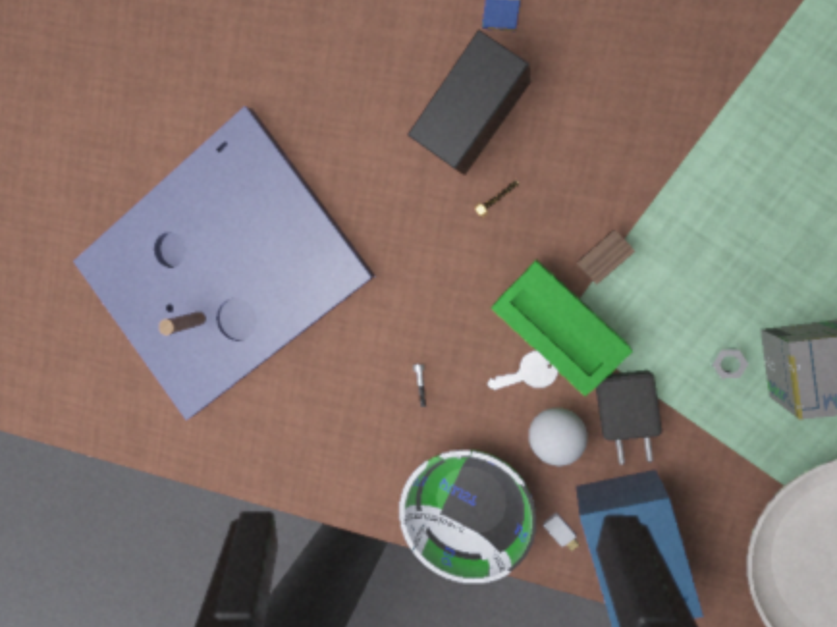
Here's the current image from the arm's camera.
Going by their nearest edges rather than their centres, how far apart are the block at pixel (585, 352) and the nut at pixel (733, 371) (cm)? 6 centimeters.
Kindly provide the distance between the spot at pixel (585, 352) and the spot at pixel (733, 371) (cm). 10 centimeters.
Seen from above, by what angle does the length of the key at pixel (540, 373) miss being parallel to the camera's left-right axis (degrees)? 30 deg.
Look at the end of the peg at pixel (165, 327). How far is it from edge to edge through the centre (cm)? 1 centimeter.
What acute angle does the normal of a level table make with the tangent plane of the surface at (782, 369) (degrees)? 0 deg.
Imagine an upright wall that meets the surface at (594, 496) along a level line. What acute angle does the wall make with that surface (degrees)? 0 deg.
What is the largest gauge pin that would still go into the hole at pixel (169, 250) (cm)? 3 centimeters.
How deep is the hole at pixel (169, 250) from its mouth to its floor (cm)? 1 centimeter.
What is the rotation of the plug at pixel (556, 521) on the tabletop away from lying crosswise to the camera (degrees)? 48 deg.
